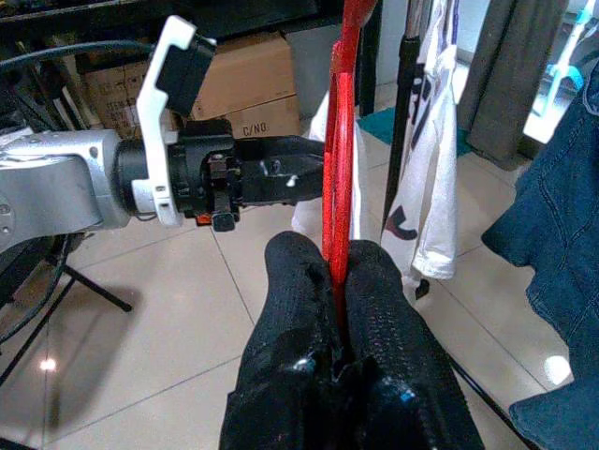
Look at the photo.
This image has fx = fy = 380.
Prompt: Give me the range from the camera to the surface at (187,213). In mm, please. A rough figure will do. Write numbers in words.
Response: two hundred thirty-three millimetres

Prompt: Need to know the nearer one: the surface at (516,370) or the surface at (580,217).
Response: the surface at (580,217)

Prompt: Estimate the real-world distance between the surface at (540,158) and the surface at (398,294). In mm, please. A rough figure will do. Write numbers in words.
Response: five hundred nineteen millimetres

Prompt: Say which is nearer to the lens: the surface at (573,202) or the surface at (398,294).
Response: the surface at (398,294)

Prompt: distance camera the surface at (540,158)
In mm, please. A rough figure will do. Write numbers in words.
Response: four hundred eighty-eight millimetres

Prompt: I'm checking: the surface at (435,227) further than 300 millimetres from the camera?
Response: yes

Prompt: Between the surface at (580,217) and the surface at (435,227), how far is it (mm)? A rough figure will do. Write numbers in words.
Response: one hundred fifty-nine millimetres

